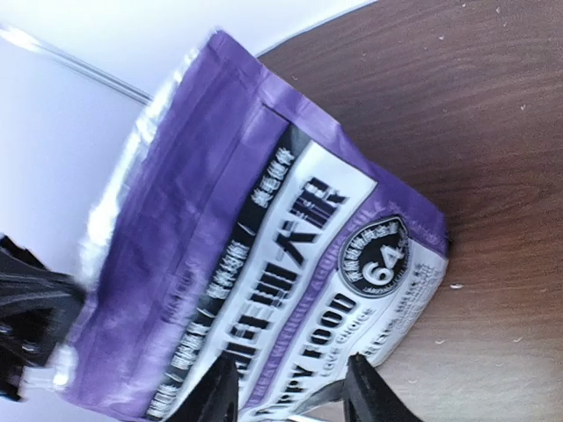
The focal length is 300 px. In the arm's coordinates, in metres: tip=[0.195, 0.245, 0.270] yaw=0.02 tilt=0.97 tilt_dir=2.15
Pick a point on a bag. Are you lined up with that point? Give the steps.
Bag: at (255, 242)
Where the gripper would land if it went straight down: (435, 322)
Offset right in the picture ~ -0.040 m
Offset up in the picture ~ 0.057 m
Picture right, in the arm's axes = (cos(yaw), sin(yaw)) = (cos(0.02), sin(0.02)) = (1.000, 0.020)
Picture up, in the arm's axes = (-sin(yaw), cos(yaw)) = (-0.020, 1.000)
Move = offset right * picture right + offset up * picture up = -0.040 * (1.000, 0.020) + 0.057 * (-0.020, 1.000) = (-0.041, 0.056) m
New position = tip + move = (0.195, 0.245) + (-0.041, 0.056) = (0.154, 0.301) m
Length of the move = sqrt((-0.041)**2 + 0.056**2) = 0.069 m
Lined up (within 0.02 m)? 0.069 >= 0.02, so no
